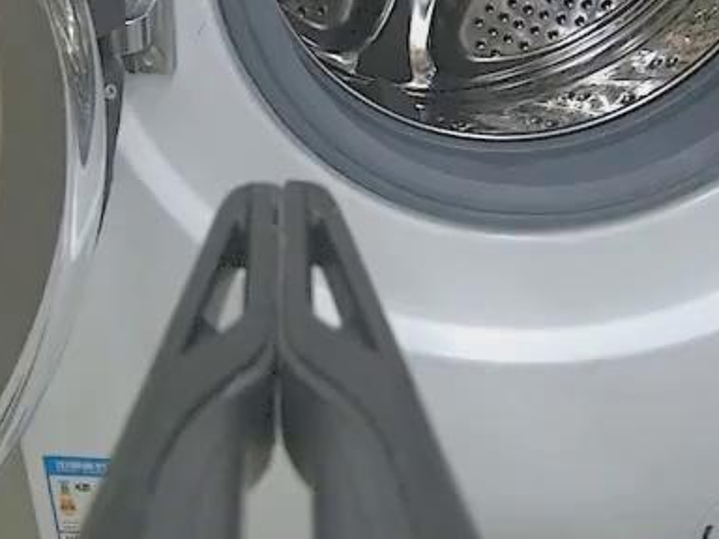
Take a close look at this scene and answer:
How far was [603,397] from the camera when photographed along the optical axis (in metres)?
0.562

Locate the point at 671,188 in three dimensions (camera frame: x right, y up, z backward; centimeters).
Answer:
(16.7, 4.4, -50.3)

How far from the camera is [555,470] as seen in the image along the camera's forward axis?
0.596 metres

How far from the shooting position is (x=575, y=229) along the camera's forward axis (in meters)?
0.520

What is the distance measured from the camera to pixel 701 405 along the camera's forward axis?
1.856ft

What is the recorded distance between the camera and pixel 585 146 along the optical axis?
51.3 centimetres

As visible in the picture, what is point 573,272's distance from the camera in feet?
1.750

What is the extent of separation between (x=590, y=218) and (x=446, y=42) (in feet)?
1.227

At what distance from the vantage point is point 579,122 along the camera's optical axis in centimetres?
51.8

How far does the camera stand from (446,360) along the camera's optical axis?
1.787 ft

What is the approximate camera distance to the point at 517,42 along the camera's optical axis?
32.35 inches

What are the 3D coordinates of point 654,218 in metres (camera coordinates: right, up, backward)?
(0.161, 0.029, -0.515)

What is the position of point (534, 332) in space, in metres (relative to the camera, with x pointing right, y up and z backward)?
(0.100, -0.036, -0.552)
